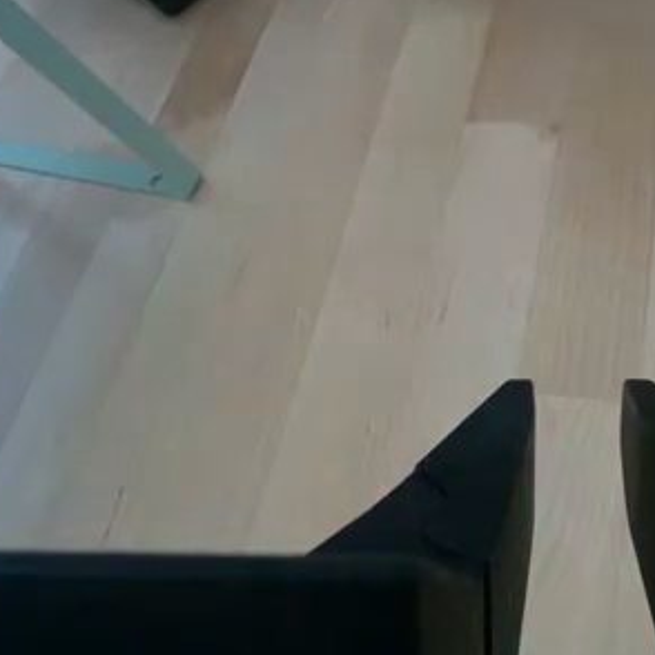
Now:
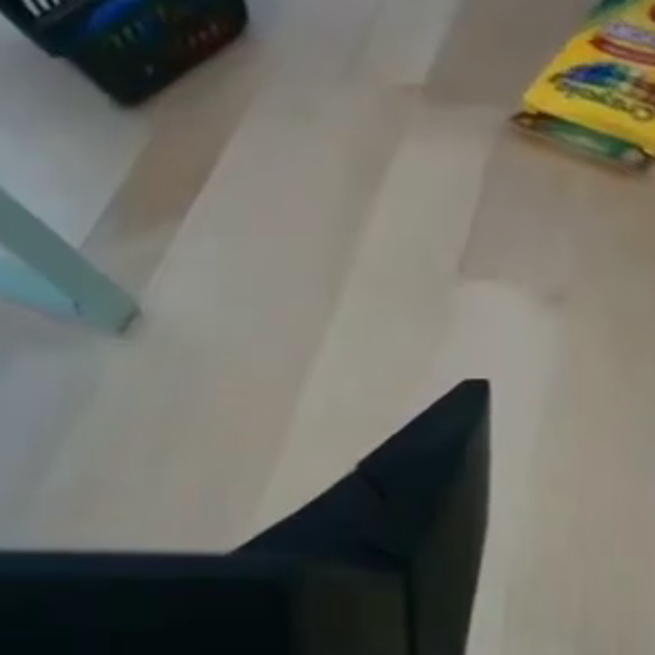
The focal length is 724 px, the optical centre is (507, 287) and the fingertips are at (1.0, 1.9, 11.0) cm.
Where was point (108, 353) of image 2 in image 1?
[181, 218]
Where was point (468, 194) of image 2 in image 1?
[473, 55]
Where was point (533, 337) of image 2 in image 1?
[535, 164]
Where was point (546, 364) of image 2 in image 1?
[546, 186]
